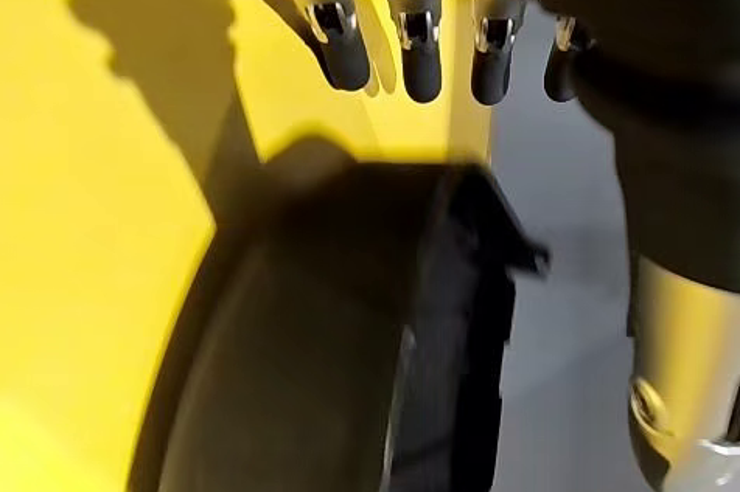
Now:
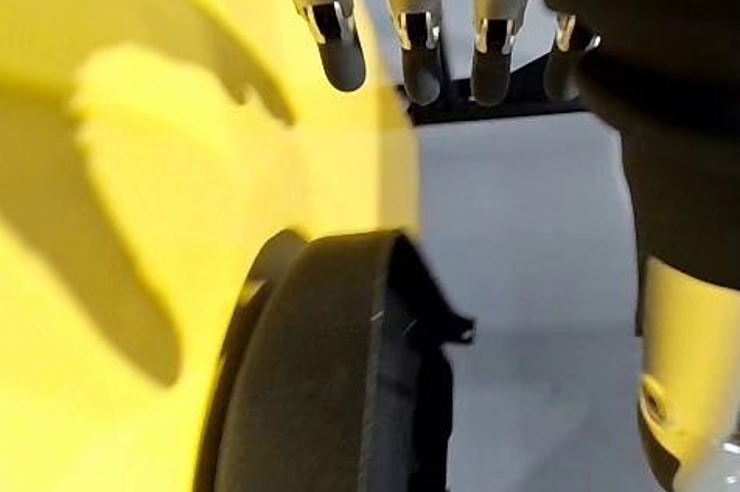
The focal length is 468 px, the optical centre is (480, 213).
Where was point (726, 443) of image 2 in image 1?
on the gripper
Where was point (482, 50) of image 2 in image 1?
on the gripper
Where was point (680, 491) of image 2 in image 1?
on the gripper
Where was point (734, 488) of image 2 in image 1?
out of view
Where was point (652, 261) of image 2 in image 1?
on the gripper
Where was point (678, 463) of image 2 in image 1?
on the gripper
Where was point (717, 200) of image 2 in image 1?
on the gripper
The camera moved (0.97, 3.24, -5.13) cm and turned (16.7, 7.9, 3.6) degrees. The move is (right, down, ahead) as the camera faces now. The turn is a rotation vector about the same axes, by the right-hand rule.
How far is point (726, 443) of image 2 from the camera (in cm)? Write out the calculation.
Match in image 1: it moves with the camera, so can't triangulate
Estimated depth ≈ 8.5 cm
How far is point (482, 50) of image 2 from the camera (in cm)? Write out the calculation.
Match in image 1: it moves with the camera, so can't triangulate
Estimated depth ≈ 15.7 cm
